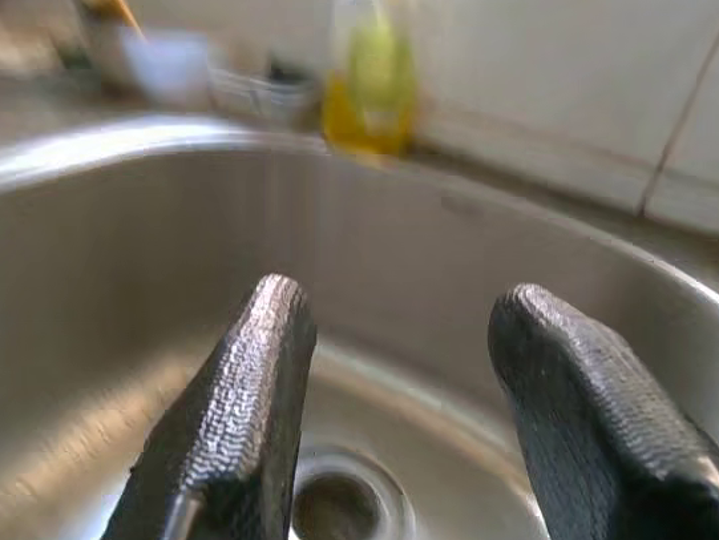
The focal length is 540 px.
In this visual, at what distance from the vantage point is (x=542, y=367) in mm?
82

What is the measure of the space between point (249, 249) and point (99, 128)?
0.143m

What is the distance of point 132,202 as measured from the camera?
0.376 meters

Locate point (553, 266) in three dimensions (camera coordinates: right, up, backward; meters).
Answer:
(0.135, 0.002, -0.377)

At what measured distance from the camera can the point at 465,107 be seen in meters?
0.428

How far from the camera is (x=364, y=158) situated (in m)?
0.418

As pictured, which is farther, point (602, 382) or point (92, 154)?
point (92, 154)

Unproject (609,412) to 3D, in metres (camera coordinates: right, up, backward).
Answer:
(0.029, -0.017, -0.064)

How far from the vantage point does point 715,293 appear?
315 millimetres

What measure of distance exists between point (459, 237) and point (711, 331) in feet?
0.562

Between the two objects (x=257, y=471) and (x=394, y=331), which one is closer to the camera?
(x=257, y=471)

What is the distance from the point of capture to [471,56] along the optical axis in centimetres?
41.1

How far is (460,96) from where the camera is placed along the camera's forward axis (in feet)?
1.402

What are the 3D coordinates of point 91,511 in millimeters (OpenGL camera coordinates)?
(-177, -159, -359)

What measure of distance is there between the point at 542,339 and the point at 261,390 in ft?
0.140

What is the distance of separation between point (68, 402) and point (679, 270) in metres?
0.421

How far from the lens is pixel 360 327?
0.483 meters

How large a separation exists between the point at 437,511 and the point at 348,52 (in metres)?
0.340

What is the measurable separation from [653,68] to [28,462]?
1.618ft

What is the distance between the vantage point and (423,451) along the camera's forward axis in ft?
1.432

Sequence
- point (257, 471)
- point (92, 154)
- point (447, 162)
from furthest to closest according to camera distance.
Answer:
point (447, 162) → point (92, 154) → point (257, 471)

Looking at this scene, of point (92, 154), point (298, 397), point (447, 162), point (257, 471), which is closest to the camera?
point (257, 471)

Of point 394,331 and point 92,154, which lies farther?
point 394,331
